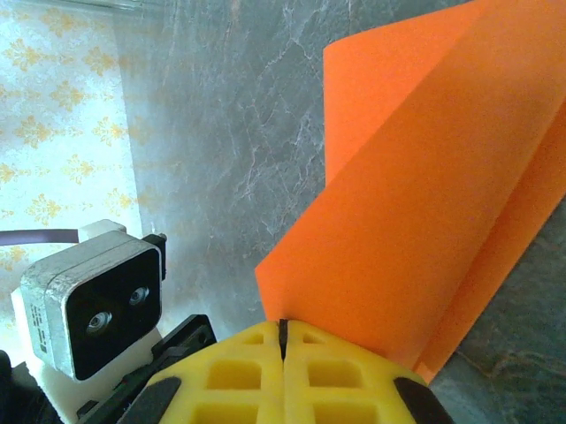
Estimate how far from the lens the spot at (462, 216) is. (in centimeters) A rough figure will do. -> 7 centimeters.
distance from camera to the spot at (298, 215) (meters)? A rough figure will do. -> 0.14 meters.
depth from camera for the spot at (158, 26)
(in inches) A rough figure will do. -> 12 inches.
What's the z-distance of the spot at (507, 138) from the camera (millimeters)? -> 63 millimeters.
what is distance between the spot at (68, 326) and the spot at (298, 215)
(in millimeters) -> 88 millimeters.
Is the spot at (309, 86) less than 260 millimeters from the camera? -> Yes.
